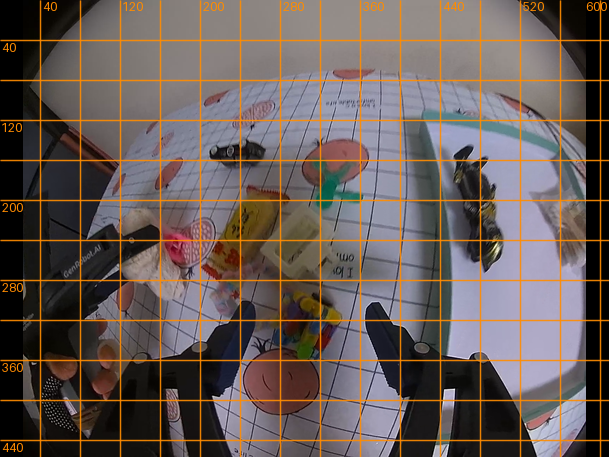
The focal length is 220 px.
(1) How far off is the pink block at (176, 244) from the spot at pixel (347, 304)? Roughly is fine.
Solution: 201 millimetres
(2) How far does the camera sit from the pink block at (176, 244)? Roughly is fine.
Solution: 222 millimetres
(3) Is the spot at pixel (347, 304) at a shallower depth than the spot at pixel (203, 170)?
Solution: yes
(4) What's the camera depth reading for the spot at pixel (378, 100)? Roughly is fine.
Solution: 225 millimetres
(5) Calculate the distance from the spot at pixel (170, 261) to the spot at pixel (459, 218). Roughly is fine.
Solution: 285 millimetres
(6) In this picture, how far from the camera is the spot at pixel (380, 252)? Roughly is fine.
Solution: 168 millimetres
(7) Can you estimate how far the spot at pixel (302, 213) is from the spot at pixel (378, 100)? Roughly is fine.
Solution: 204 millimetres
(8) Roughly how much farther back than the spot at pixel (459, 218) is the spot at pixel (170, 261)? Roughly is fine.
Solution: 46 millimetres
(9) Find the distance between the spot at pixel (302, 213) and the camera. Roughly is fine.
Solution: 164 millimetres
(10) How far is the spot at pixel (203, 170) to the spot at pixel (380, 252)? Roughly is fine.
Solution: 258 millimetres
